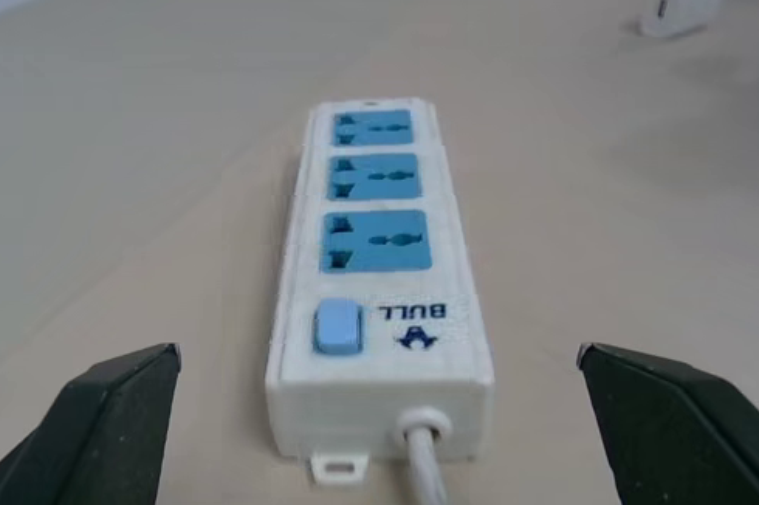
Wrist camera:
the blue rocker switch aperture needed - 0.5 inches.
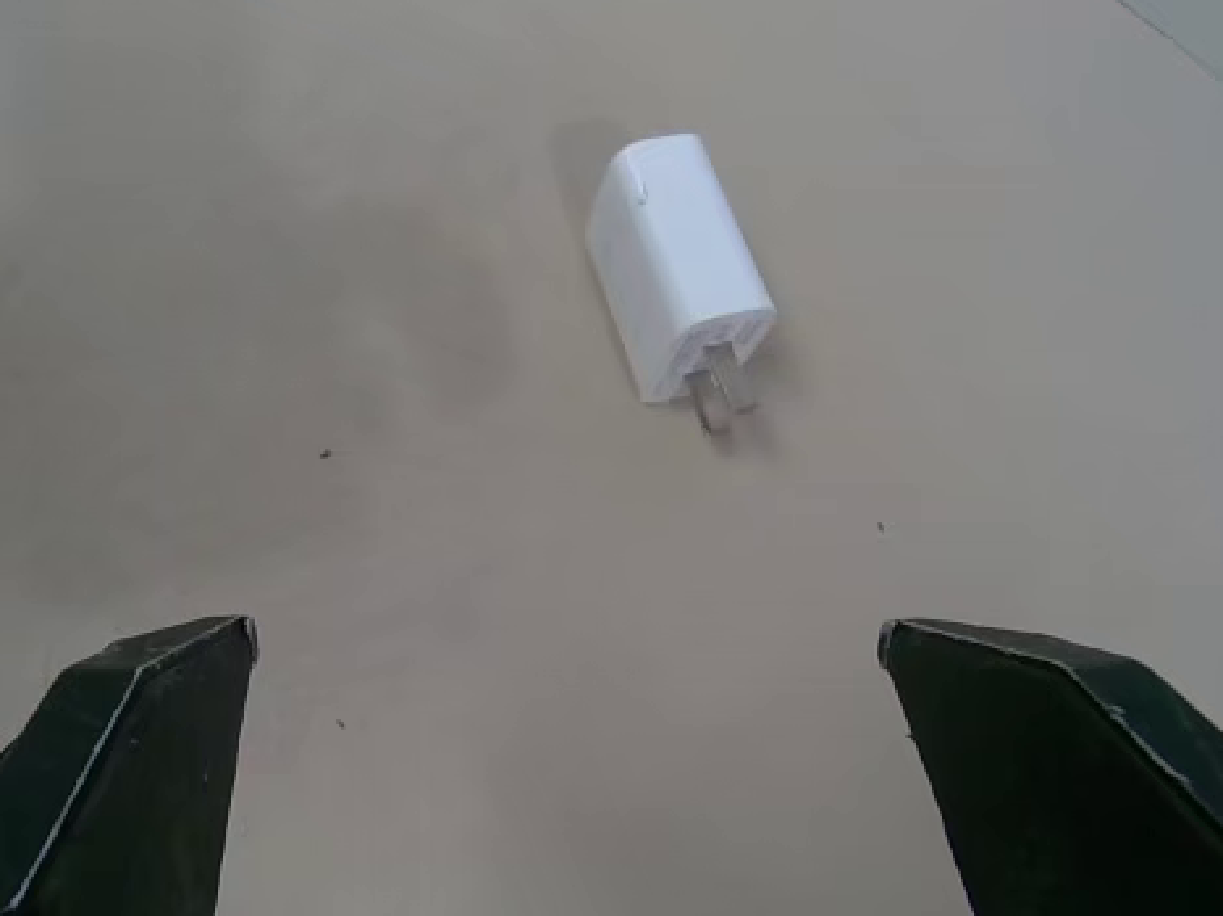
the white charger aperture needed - 1.4 inches.
